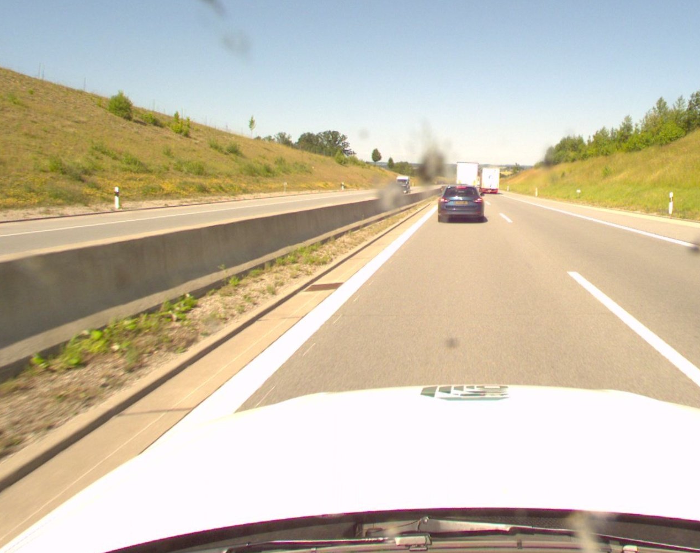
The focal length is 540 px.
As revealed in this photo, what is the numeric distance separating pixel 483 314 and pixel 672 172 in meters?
34.7

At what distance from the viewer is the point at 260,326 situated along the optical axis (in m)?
6.45

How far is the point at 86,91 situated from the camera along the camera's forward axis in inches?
2199

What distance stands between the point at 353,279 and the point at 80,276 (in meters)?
4.18

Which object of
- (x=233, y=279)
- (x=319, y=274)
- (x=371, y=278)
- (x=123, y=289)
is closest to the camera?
(x=123, y=289)

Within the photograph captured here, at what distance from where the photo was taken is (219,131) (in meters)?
77.4

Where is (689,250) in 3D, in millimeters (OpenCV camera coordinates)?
(7557, -474, 10803)

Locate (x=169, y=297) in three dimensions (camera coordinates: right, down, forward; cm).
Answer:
(-194, 17, 667)

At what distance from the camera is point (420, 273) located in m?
9.22

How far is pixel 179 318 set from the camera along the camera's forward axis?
20.9 feet

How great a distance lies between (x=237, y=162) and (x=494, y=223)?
43.1 meters

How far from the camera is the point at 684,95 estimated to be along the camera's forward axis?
162ft

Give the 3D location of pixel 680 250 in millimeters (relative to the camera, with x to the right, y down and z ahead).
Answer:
(7380, -481, 10862)

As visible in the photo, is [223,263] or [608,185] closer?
[223,263]

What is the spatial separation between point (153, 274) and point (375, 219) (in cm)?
1381

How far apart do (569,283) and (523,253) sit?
3.70m

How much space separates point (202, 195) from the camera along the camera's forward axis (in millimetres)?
39968

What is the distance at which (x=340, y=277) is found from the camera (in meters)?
9.28

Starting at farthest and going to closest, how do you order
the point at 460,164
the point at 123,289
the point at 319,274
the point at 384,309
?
the point at 460,164 → the point at 319,274 → the point at 384,309 → the point at 123,289

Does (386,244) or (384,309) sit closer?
(384,309)

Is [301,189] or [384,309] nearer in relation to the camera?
[384,309]

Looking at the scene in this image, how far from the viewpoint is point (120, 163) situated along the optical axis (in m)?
37.9

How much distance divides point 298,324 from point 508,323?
2300 millimetres
